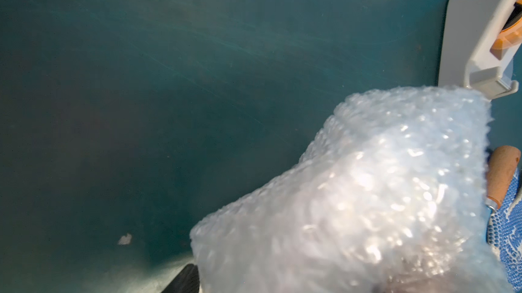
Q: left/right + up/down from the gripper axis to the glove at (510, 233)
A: right by 28.5 cm / down by 11.3 cm
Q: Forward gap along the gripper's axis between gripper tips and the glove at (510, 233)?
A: roughly 10.8 cm
